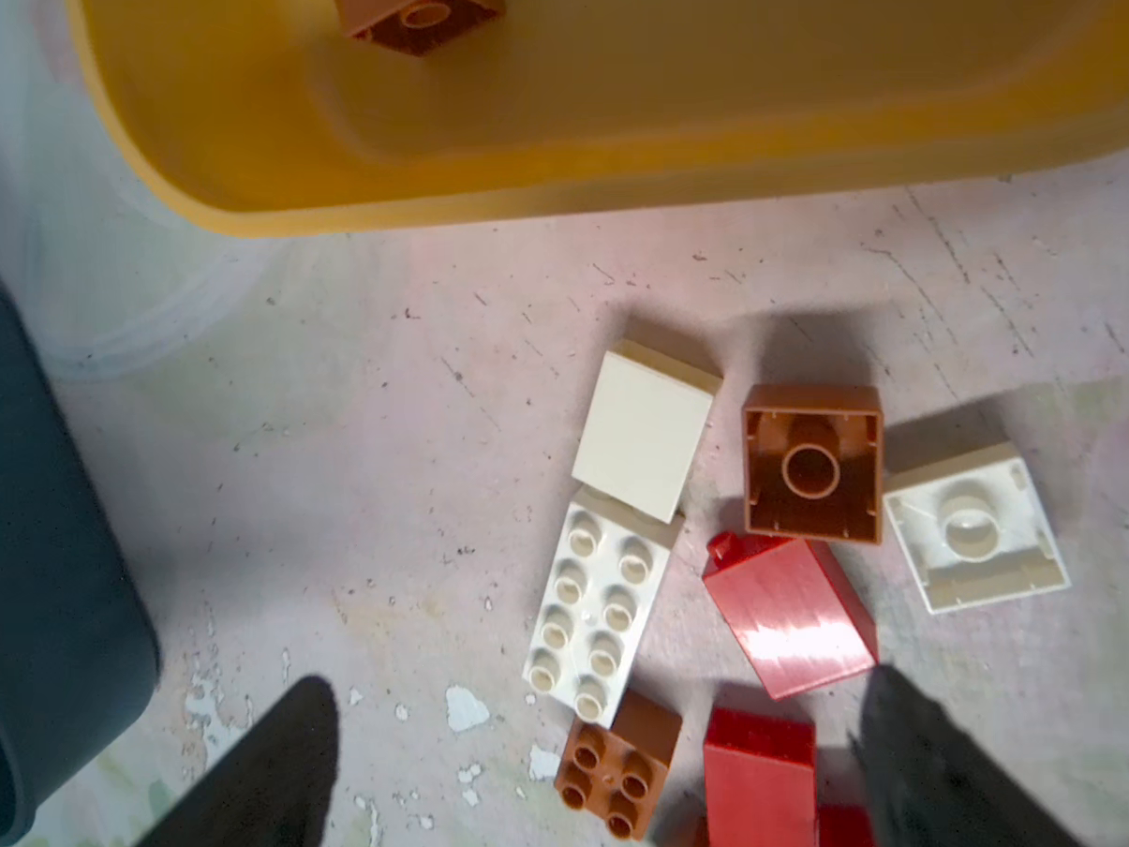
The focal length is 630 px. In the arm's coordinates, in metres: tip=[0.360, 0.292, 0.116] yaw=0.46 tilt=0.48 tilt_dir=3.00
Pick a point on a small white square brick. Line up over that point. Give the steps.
Small white square brick: at (651, 399)
Where the gripper would land: (719, 450)
Error right in the picture: about -0.017 m
Error up in the picture: about 0.016 m
Picture right, in the arm's axes = (cos(yaw), sin(yaw)) = (cos(0.46), sin(0.46)) = (0.896, 0.444)
Picture up, in the arm's axes = (-sin(yaw), cos(yaw)) = (-0.444, 0.896)
Move = error right * picture right + error up * picture up = -0.017 * (0.896, 0.444) + 0.016 * (-0.444, 0.896) = (-0.022, 0.007) m
Target = tip + move = (0.360, 0.292) + (-0.022, 0.007) = (0.338, 0.299) m
Length of the move = sqrt((-0.022)^2 + 0.007^2) = 0.023 m
Lined up to begin with (within 0.02 m)? 0.023 >= 0.02, so no
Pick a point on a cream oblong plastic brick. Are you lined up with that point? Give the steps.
Cream oblong plastic brick: at (963, 509)
Where the gripper would land: (719, 450)
Error right in the picture: about 0.061 m
Error up in the picture: about -0.001 m
Picture right, in the arm's axes = (cos(yaw), sin(yaw)) = (cos(0.46), sin(0.46)) = (0.896, 0.444)
Picture up, in the arm's axes = (-sin(yaw), cos(yaw)) = (-0.444, 0.896)
Move = error right * picture right + error up * picture up = 0.061 * (0.896, 0.444) + (-0.001) * (-0.444, 0.896) = (0.055, 0.026) m
Target = tip + move = (0.360, 0.292) + (0.055, 0.026) = (0.415, 0.318) m
Length of the move = sqrt(0.055^2 + 0.026^2) = 0.061 m
Lined up (within 0.02 m)? 0.061 >= 0.02, so no
